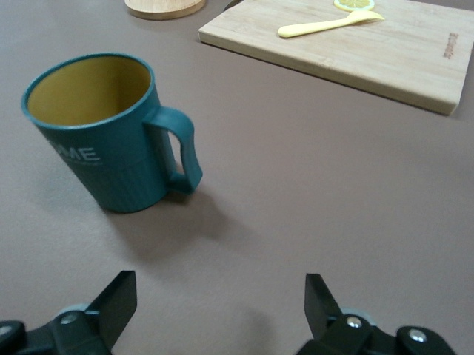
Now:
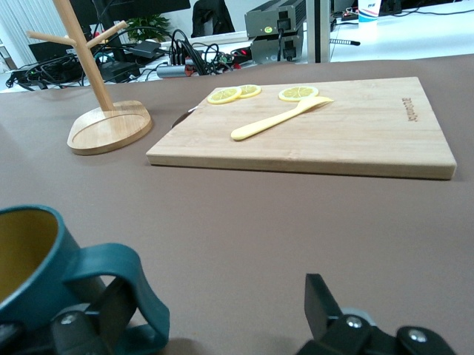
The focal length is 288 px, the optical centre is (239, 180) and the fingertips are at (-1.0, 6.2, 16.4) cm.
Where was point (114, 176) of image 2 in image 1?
[167, 44]
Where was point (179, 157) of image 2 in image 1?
[228, 40]
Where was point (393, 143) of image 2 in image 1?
[417, 73]
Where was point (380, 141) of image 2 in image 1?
[406, 69]
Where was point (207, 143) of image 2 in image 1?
[255, 33]
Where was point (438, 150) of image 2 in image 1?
[451, 88]
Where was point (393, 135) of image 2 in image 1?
[420, 67]
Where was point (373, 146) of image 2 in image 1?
[398, 72]
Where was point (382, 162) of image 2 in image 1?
[399, 87]
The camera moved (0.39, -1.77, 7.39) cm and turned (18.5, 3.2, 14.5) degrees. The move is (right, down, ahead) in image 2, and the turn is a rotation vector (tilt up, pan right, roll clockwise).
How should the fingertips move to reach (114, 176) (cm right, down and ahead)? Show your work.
Same point in image 1: (167, 44)
Lens distortion: small
With the camera's turn undone = (167, 44) rotated by (-18.5, -3.2, -14.5) degrees = (138, 166)
Shift in x = 138 - 114 = 24 px
Pixels from centre = 138 - 239 = -101 px
Depth = (focal length * move right - pixels from centre * move ahead) / shift = (288 * 0.39 - (-101) * 7.39) / 24 = (112.32 - (-746.39)) / 24 = 858.71 / 24 = 35.8 cm
Right of the camera = (x - centre x) * depth / focal length = (114 - 239) * 35.8 / 288 = -15.5 cm
Down from the camera = (y - centre y) * depth / focal length = (176 - 180) * 35.8 / 288 = -0.5 cm
Offset = (right, down, depth) - fingertips = (-15.5, -0.5, 35.8) - (-1.0, 6.2, 16.4) = (-14.5, -6.7, 19.4) cm
Between the fingers? no
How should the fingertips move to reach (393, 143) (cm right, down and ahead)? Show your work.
Same point in image 1: (417, 73)
Lens distortion: small
With the camera's turn undone = (417, 73) rotated by (-18.5, -3.2, -14.5) degrees = (365, 137)
Shift in x = 365 - 393 = -28 px
Pixels from centre = 365 - 239 = 126 px
Depth = (focal length * move right - pixels from centre * move ahead) / shift = (288 * 0.39 - 126 * 7.39) / (-28) = (112.32 - 931.14) / (-28) = -818.82 / (-28) = 29.2 cm
Right of the camera: about 15.8 cm
Down from the camera: about -3.9 cm
Offset = (right, down, depth) - fingertips = (15.8, -3.9, 29.2) - (-1.0, 6.2, 16.4) = (16.8, -10.1, 12.8) cm
Between the fingers? no
